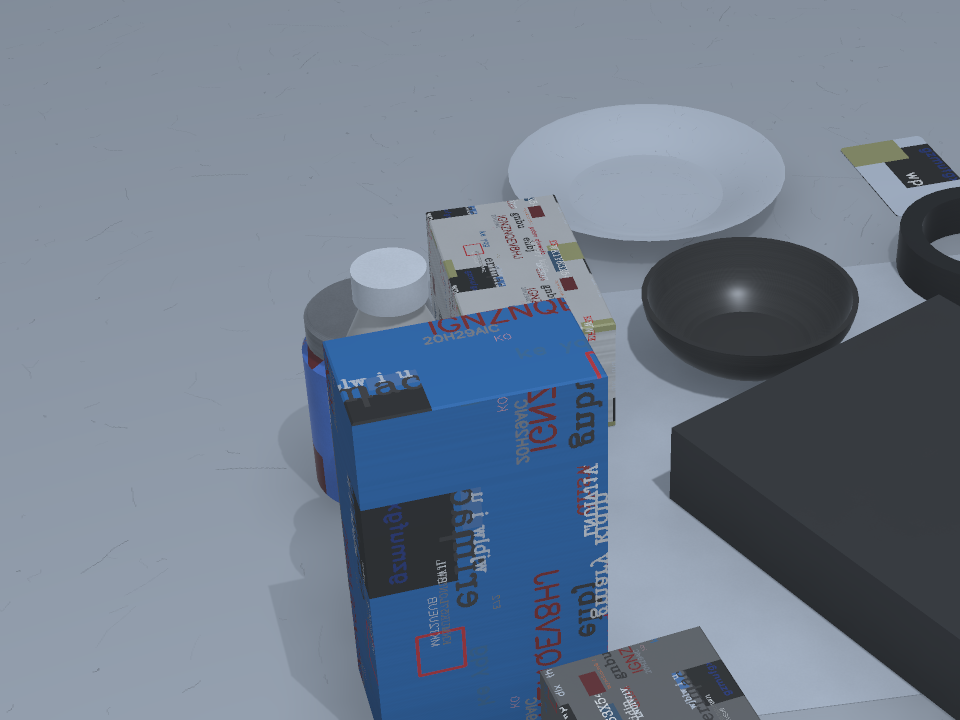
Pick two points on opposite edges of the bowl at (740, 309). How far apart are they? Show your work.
Physical size ≈ 10.8 cm
Edge pixels: (644, 309), (857, 309)
Size in the image = 857 - 644 = 213 px
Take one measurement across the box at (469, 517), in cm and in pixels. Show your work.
Physical size ≈ 10.5 cm
Edge pixels: (343, 531), (607, 502)
Size in the image = sqrt((607 - 343)^2 + (531 - 502)^2) = 266 px
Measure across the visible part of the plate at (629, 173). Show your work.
Physical size ≈ 16.3 cm
Edge pixels: (508, 173), (784, 173)
Size in the image = 784 - 508 = 276 px
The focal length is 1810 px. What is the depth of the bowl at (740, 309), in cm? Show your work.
Distance = focal length * physical size / size in the image = 1810 * 10.8 / 213 = 91.8 cm
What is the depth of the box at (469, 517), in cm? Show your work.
Distance = focal length * physical size / size in the image = 1810 * 10.5 / 266 = 71.4 cm
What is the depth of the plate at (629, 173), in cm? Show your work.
Distance = focal length * physical size / size in the image = 1810 * 16.3 / 276 = 106.9 cm
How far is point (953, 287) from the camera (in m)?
0.971
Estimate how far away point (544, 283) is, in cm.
90.3
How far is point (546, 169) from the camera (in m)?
1.100
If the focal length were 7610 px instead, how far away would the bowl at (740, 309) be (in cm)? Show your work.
Distance = focal length * physical size / size in the image = 7610 * 10.8 / 213 = 385.9 cm
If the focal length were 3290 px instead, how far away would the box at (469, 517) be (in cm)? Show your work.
Distance = focal length * physical size / size in the image = 3290 * 10.5 / 266 = 129.9 cm
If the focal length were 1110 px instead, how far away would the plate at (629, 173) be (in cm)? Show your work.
Distance = focal length * physical size / size in the image = 1110 * 16.3 / 276 = 65.6 cm
